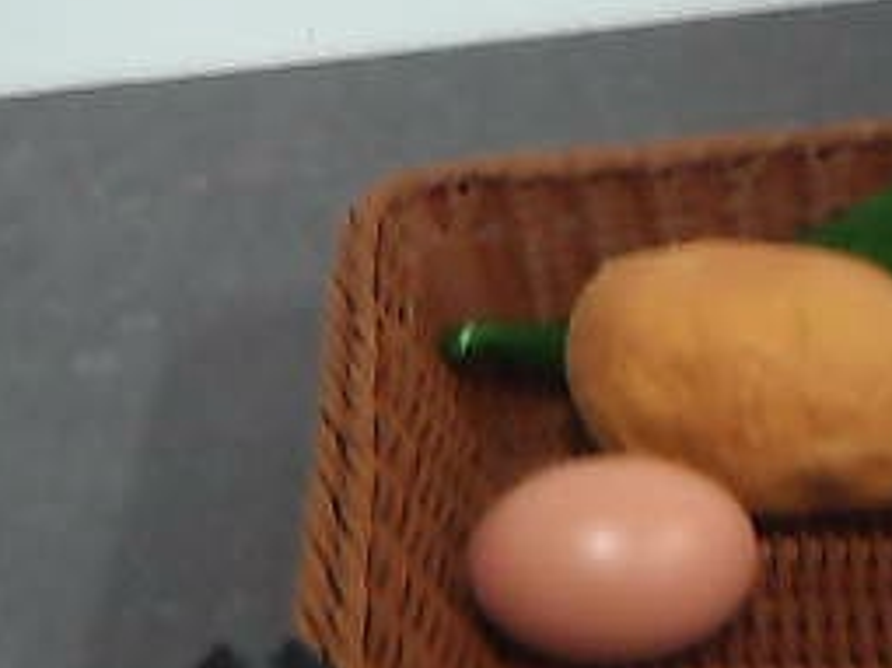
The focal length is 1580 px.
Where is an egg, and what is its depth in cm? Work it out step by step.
Position in the image: (610, 554)
Edges: (470, 559), (760, 559)
Apparent span = 760 − 470 = 290 px
Real span ≈ 5.9 cm
Distance from the camera = focal length × real span / apparent span = 1580 × 5.9 / 290 = 32.1 cm
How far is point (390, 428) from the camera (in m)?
0.352
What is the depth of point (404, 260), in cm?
43.1
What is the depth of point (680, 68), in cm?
67.2
